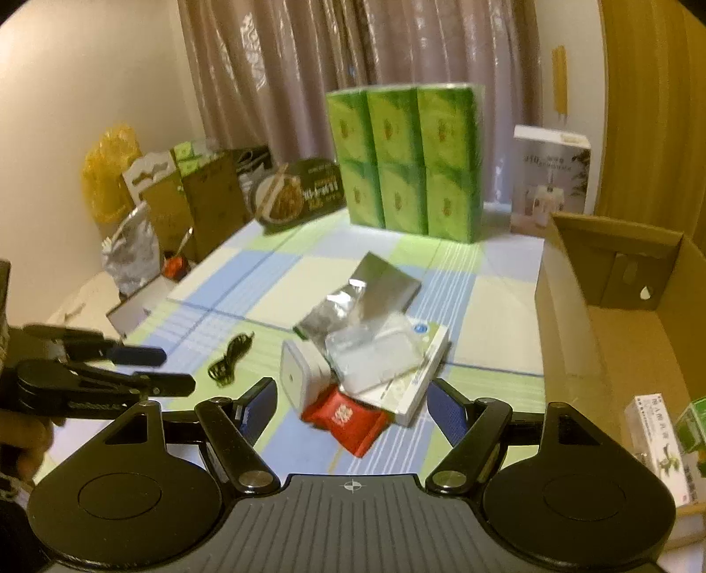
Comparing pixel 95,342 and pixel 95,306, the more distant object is pixel 95,306.
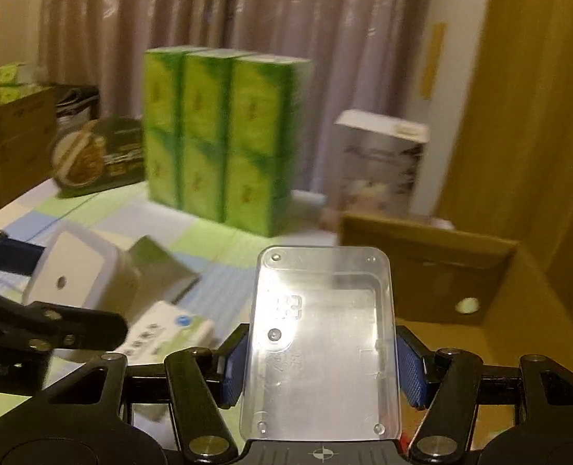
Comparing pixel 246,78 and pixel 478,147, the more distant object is pixel 478,147.
